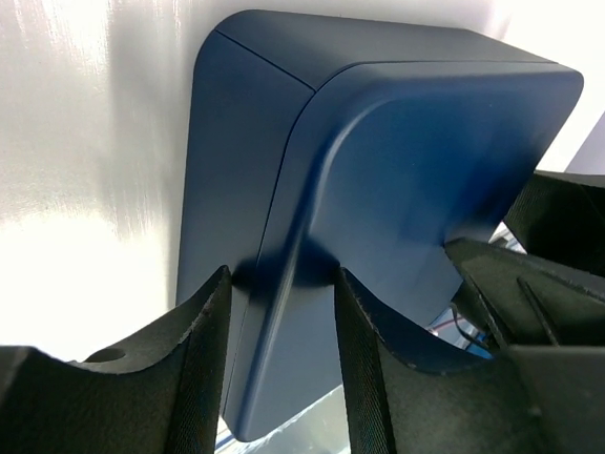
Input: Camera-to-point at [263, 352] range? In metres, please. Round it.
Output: 0.14 metres
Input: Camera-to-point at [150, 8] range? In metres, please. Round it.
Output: 0.11 metres
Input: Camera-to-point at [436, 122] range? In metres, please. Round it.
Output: 0.13 metres
